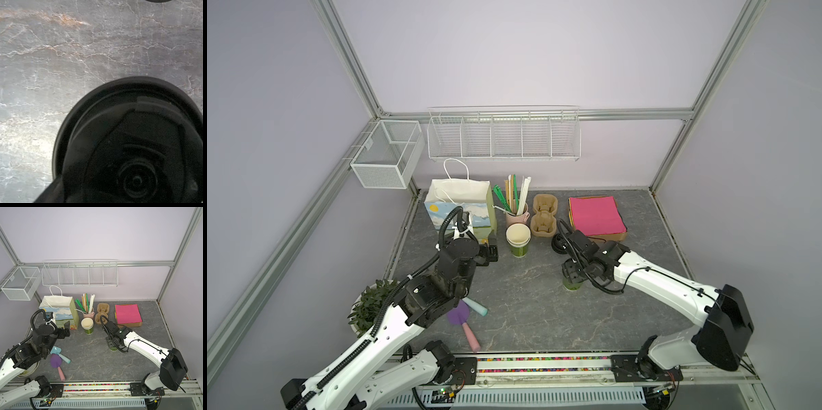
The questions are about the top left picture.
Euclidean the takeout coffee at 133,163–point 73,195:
0.033 m.
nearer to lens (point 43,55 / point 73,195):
Point 73,195.
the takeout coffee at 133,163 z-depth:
0.086 m.
